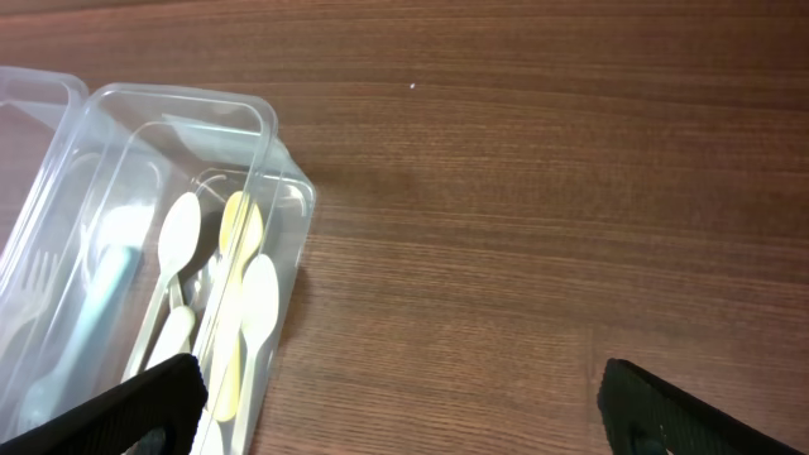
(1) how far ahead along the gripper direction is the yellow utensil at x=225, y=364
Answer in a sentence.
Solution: The yellow utensil at x=225, y=364 is 5.5 in ahead.
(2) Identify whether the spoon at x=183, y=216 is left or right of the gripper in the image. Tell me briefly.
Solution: From what I can see, left.
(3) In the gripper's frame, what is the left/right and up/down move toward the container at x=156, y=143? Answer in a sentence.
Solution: That's 7.1 in to the left and 0.1 in up.
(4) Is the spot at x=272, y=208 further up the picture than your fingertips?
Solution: Yes.
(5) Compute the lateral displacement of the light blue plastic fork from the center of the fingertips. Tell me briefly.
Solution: About 10.3 in to the left.
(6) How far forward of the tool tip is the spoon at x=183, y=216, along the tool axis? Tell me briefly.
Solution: The spoon at x=183, y=216: 8.2 in.
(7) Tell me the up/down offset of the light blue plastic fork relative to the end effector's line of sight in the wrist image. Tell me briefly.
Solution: Looks like 6.5 in down.
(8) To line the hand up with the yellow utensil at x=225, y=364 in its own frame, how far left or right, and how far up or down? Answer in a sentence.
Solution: The alignment correction needed for the yellow utensil at x=225, y=364 in the gripper's own frame is 4.7 in to the left and 5.0 in down.
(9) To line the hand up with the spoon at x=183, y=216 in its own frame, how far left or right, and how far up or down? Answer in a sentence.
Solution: The sideways and vertical offset from the gripper's axis to the spoon at x=183, y=216 is 6.4 in to the left and 1.9 in down.
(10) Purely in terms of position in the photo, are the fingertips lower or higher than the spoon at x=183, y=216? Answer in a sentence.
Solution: In the photo, the fingertips appear lower than the spoon at x=183, y=216.
